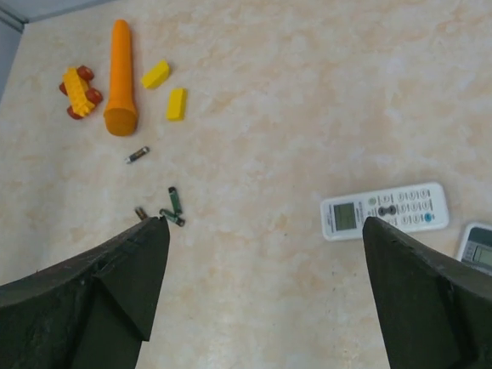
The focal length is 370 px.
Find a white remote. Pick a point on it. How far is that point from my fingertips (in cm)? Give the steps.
Where the fingertips would meet: at (263, 223), depth ≈ 14.9 cm
White remote: at (411, 207), depth ≈ 38.1 cm
Forward = object depth − fingertip depth = 38.1 − 14.9 = 23.2 cm
Right of the fingertips ≈ 14.8 cm
Down from the fingertips ≈ 1.6 cm
Total distance = √(forward² + right² + down²) = √(23.2² + 14.8² + 1.6²) = 27.6 cm
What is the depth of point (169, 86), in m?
0.599
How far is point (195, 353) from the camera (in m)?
0.452
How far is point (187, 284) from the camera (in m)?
0.483
